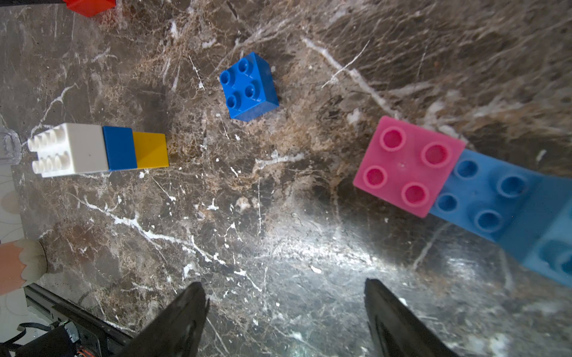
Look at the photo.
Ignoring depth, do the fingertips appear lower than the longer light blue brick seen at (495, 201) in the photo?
yes
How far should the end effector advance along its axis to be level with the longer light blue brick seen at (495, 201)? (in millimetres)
12 mm
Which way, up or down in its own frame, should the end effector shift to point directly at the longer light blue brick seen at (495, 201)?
up
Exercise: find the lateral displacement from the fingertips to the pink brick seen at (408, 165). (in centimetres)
5.1 cm right
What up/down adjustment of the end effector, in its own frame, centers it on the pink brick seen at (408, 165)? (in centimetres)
5.5 cm up
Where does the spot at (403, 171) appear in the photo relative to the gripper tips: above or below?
above
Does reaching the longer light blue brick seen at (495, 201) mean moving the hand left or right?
right
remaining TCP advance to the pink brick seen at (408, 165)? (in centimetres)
1.4 cm
